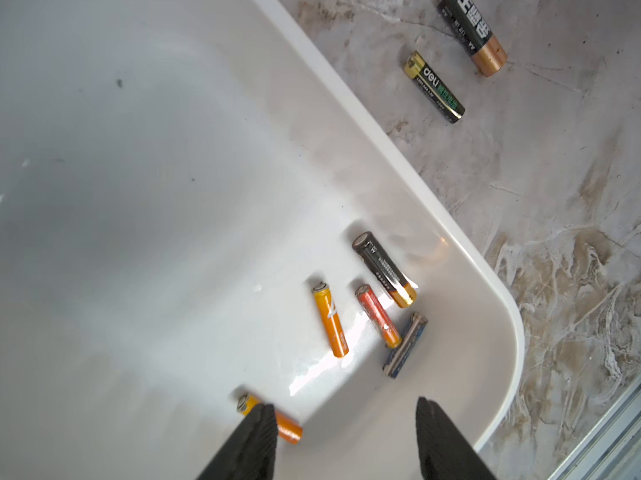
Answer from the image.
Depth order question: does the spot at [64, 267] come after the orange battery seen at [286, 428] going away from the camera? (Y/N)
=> N
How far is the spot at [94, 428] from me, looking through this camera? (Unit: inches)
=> 5 in
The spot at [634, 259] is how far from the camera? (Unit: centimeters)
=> 22 cm
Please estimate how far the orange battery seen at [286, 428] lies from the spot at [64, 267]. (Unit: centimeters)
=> 14 cm
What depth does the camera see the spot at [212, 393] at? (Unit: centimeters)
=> 17 cm
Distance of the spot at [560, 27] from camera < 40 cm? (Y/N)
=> Y
